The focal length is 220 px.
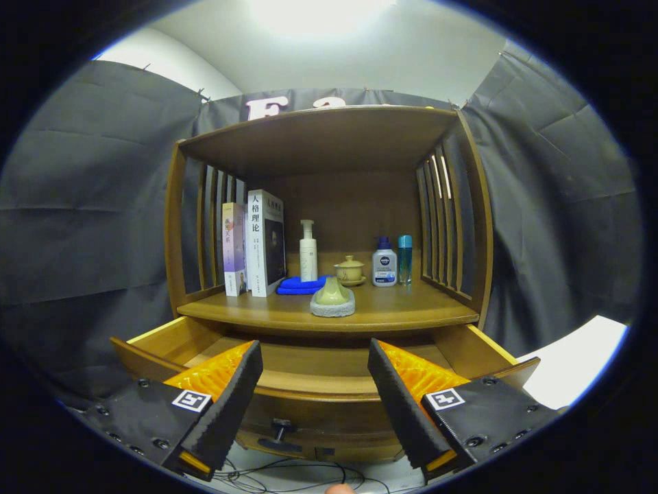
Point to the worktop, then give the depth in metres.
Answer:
[409,312], 0.335 metres

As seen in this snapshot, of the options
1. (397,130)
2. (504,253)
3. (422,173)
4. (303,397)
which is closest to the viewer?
(303,397)

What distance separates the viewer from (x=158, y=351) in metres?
0.253

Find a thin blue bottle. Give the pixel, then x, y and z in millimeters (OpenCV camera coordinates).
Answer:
(405, 259), at (195, 36, 549)

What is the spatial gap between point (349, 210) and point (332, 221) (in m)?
0.062

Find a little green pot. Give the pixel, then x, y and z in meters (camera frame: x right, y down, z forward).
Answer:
[349,272], at (0.051, 0.071, 0.557)

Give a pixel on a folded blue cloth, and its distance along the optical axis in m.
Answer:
[301,284], 0.501 m

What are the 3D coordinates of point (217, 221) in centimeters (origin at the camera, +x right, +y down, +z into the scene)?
(-28.0, -7.5, 51.6)

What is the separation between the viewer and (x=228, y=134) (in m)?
0.350

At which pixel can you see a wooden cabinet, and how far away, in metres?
[327, 137], 0.413 metres

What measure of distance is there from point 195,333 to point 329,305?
281 millimetres

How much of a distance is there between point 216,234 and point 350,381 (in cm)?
47.0

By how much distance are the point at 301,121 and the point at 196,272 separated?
85.3 centimetres

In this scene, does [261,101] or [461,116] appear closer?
[461,116]

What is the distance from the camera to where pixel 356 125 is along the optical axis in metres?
0.362

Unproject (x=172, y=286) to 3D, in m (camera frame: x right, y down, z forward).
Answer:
(-0.291, 0.081, 0.339)

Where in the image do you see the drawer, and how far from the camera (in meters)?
(313, 401), 0.150 meters

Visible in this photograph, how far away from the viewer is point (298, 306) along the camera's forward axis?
15.78 inches

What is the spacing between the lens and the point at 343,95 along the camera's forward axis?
1.293 metres

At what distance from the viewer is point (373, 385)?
27.5 centimetres

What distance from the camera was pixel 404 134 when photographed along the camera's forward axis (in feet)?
1.282

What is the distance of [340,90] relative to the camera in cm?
130.4

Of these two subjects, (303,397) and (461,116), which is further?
(461,116)
